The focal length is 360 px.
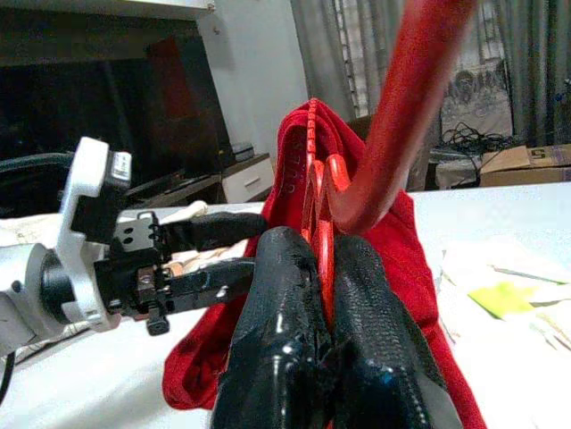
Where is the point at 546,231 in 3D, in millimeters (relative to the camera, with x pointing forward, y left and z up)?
(483, -349, -27)

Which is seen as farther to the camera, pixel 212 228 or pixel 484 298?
pixel 484 298

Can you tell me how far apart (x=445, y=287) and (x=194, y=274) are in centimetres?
29.7

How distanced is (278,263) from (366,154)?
0.026 meters

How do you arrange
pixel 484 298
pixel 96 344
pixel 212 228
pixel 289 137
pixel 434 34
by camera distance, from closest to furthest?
pixel 434 34, pixel 289 137, pixel 212 228, pixel 484 298, pixel 96 344

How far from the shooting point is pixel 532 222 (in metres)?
0.514

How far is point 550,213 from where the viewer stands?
0.530 meters

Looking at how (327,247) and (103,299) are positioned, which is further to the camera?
(103,299)

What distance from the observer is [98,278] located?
22.2cm

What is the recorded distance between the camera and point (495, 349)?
0.983 feet

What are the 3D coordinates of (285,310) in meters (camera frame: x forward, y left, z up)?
(0.060, 0.000, -0.016)

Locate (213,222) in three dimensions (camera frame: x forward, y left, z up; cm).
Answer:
(27.5, 5.4, -0.9)

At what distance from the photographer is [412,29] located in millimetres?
62

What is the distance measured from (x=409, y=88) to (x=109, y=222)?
18.6 centimetres

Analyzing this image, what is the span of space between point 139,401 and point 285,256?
0.371m

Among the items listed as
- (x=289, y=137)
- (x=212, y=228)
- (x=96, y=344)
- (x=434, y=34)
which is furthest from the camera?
(x=96, y=344)

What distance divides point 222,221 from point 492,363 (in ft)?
0.788

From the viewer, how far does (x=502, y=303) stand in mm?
348

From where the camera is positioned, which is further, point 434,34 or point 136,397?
point 136,397

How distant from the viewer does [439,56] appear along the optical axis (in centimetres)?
6.1

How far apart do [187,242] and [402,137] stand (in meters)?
0.236

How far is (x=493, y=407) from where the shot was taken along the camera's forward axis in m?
0.251

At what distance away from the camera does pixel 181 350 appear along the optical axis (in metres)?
0.262
